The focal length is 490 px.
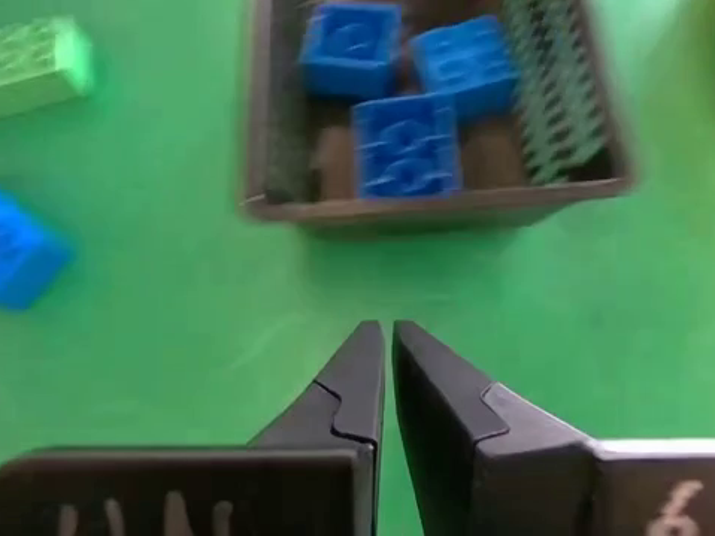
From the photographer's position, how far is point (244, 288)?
190 millimetres

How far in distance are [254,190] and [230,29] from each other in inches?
5.33

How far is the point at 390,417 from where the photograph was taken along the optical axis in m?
0.169

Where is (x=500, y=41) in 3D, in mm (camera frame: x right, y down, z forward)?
(56, -88, 190)

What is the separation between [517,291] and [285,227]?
0.092 meters

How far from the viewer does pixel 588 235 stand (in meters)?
0.183

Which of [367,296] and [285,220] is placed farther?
[367,296]

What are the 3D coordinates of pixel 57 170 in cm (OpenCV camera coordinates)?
(-13.5, -4.4, 21.7)

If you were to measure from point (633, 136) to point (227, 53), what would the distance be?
181 millimetres

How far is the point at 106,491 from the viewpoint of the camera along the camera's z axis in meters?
0.035

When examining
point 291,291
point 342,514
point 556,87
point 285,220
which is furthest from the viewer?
point 291,291

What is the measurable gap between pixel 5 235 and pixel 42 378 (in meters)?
0.057

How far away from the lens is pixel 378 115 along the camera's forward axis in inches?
7.18

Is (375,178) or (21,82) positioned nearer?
(375,178)

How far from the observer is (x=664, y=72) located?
20.3 centimetres

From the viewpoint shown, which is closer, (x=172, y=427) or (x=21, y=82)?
(x=172, y=427)

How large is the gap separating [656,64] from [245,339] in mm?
202

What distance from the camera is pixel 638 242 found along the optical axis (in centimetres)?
18.1

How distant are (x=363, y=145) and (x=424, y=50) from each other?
5.0cm

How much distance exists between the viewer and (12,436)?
0.590ft

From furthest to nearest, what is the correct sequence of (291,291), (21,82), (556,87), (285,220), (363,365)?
(21,82), (291,291), (556,87), (285,220), (363,365)

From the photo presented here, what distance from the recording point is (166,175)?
211mm

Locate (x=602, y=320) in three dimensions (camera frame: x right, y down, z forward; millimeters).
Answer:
(86, 18, 173)
